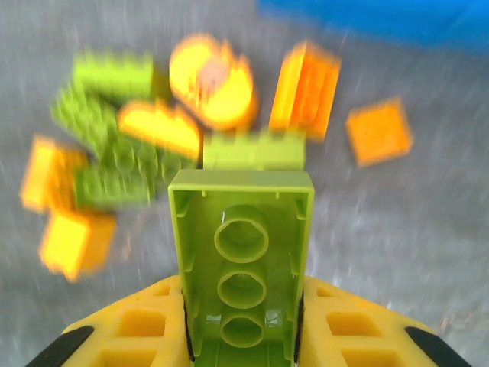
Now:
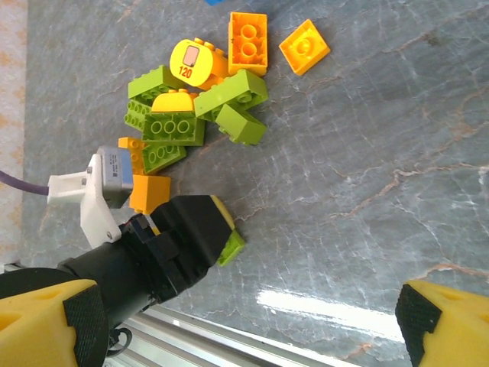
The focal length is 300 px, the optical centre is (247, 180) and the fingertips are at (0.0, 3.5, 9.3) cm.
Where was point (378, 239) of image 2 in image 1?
out of view
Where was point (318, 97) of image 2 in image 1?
[374, 199]
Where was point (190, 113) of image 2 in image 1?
[187, 154]
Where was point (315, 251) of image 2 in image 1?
out of view
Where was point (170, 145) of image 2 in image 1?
[131, 180]
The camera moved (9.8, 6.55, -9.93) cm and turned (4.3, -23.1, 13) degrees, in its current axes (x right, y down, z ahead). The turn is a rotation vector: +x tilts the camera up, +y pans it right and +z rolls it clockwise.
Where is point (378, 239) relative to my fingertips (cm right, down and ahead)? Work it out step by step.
Match in image 1: out of view, so can't triangulate
Depth by eye ≈ 21.5 cm
Right of the camera = (x - centre x) · depth / focal length = (378 - 247) · 21.5 / 300 = 9.4 cm
Down from the camera = (y - centre y) · depth / focal length = (239 - 180) · 21.5 / 300 = 4.2 cm
Offset = (right, down, depth) - fingertips = (9.4, 4.2, 21.5) - (0.0, 3.5, 9.3) = (9.4, 0.7, 12.2) cm
Is that point where the fingertips would close? no
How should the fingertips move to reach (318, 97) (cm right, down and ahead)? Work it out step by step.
Match in image 1: (374, 199)
Lens distortion: small
With the camera's turn undone = (374, 199) rotated by (-4.3, 23.1, -13) degrees = (563, 176)
Parallax in x = 563 - 318 = 245 px
Pixels from centre = 563 - 247 = 316 px
Depth = (focal length · move right - pixels from centre · move ahead) / parallax = (300 · 9.8 - 316 · (-9.93)) / 245 = (2940 - (-3137.88)) / 245 = 6077.88 / 245 = 24.8 cm
Right of the camera = (x - centre x) · depth / focal length = (318 - 247) · 24.8 / 300 = 5.9 cm
Down from the camera = (y - centre y) · depth / focal length = (97 - 180) · 24.8 / 300 = -6.9 cm
Offset = (right, down, depth) - fingertips = (5.9, -6.9, 24.8) - (0.0, 3.5, 9.3) = (5.9, -10.4, 15.5) cm
Is that point where the fingertips would close? no
